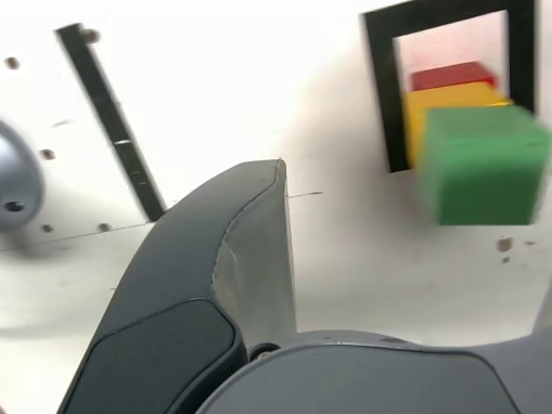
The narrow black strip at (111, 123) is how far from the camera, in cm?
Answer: It's 30 cm away.
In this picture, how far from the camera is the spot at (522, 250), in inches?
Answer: It's 12 in away.
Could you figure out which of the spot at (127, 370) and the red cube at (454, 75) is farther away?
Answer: The more distant is the red cube at (454, 75).
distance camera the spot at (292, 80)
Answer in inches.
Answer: Somewhere near 11 in.
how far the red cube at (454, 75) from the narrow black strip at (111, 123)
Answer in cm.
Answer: Just about 23 cm.
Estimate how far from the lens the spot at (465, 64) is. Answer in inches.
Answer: 10 in, roughly.
